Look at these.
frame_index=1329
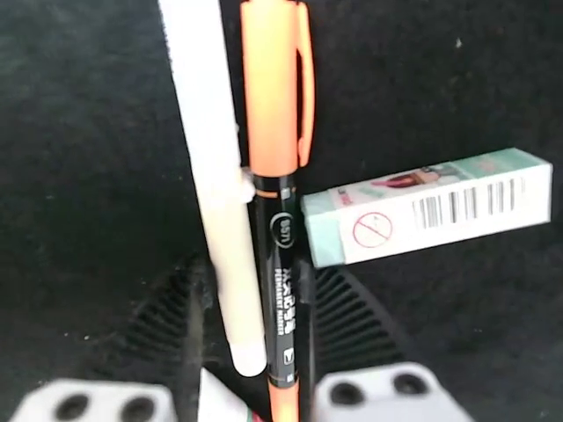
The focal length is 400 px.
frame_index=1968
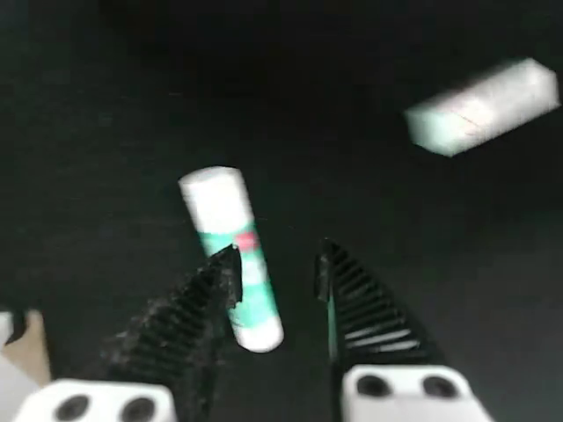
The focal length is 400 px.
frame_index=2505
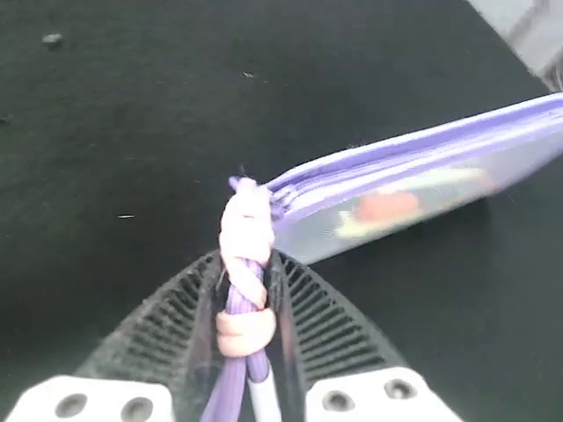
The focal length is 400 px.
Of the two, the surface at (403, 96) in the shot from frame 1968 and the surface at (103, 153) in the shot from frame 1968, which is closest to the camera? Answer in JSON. {"result": "surface at (103, 153) in the shot from frame 1968"}
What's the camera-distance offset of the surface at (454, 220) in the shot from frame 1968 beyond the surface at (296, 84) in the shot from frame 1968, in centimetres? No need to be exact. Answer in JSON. {"result_cm": 4}
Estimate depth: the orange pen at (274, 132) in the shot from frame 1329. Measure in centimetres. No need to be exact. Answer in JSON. {"result_cm": 10}
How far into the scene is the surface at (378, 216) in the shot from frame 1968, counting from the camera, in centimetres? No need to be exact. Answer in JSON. {"result_cm": 20}
